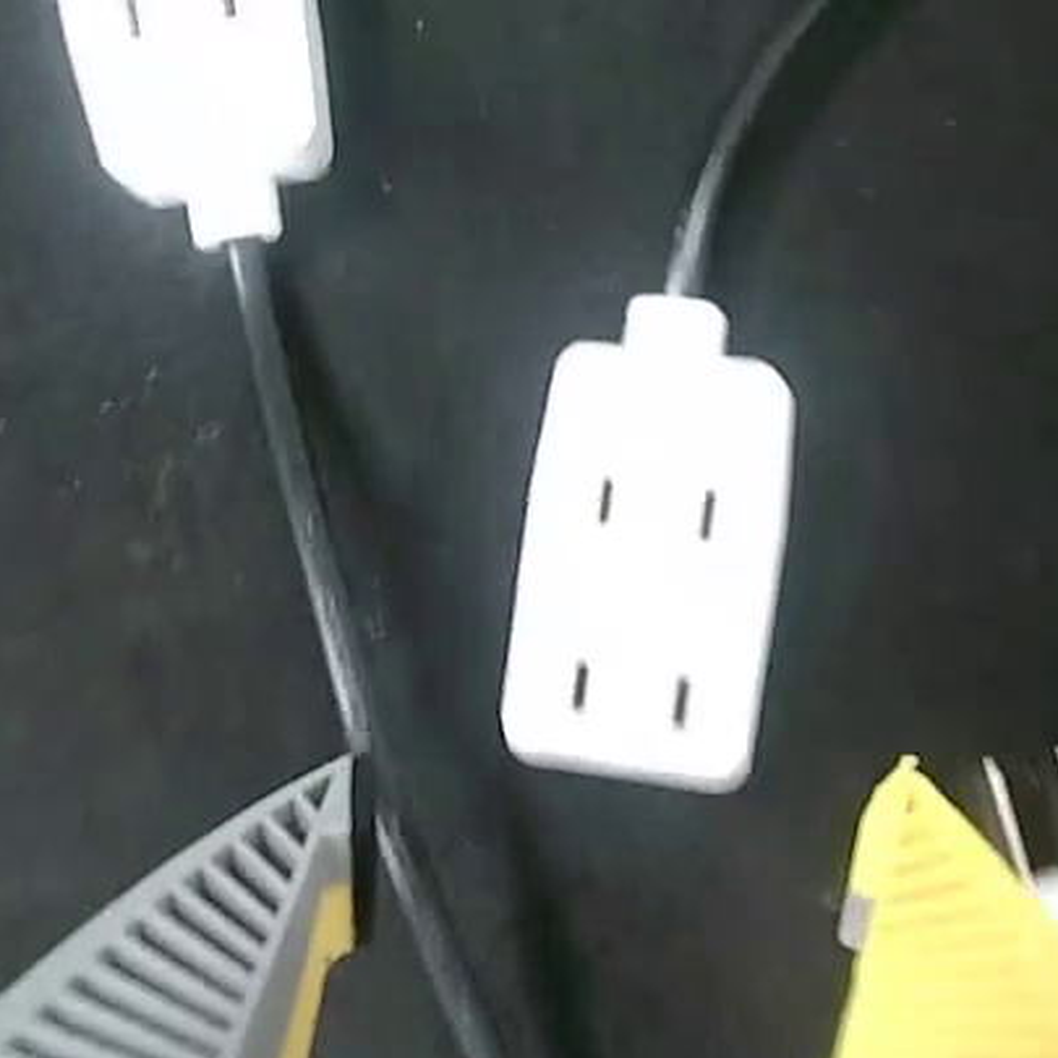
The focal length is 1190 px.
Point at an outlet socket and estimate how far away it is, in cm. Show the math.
Pixel: (643, 578)
Endpoints: (617, 776), (689, 298)
Size in pixels = √((689 − 617)² + (776 − 298)²) = 483 px
Real size ≈ 5.5 cm
Depth = focal length × real size ÷ size in pixels = 1190 × 5.5 ÷ 483 = 13.6 cm
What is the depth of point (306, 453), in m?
0.150
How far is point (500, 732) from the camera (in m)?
0.152
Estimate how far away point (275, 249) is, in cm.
15.0
